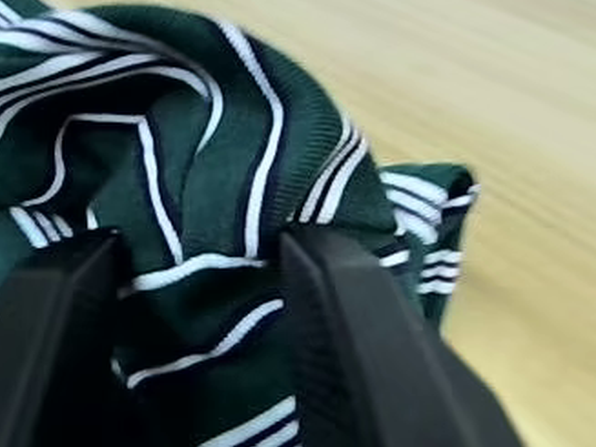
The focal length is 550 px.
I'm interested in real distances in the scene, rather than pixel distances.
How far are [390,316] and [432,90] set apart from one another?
0.143 m

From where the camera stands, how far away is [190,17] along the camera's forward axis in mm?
97

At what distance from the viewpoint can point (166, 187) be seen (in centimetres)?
10.3

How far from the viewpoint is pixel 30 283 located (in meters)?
0.072

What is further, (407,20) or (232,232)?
(407,20)

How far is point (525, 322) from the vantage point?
5.48 inches

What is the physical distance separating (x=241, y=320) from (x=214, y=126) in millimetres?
37

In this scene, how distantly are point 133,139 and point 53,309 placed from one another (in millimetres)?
47

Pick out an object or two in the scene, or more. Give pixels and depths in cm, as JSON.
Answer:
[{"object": "cloth", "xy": [184, 234], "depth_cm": 10.0}]

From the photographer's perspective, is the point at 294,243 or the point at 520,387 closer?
the point at 294,243

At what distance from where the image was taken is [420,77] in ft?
0.666

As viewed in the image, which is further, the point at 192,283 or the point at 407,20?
the point at 407,20

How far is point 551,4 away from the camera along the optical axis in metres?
0.244

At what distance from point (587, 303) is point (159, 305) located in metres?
0.103

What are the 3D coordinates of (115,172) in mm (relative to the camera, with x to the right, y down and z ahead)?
(-37, -10, 107)

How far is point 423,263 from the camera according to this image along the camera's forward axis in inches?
4.85

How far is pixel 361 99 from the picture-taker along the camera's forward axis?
193 millimetres

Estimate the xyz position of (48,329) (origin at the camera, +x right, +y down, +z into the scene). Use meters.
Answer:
(-0.030, 0.013, 0.066)
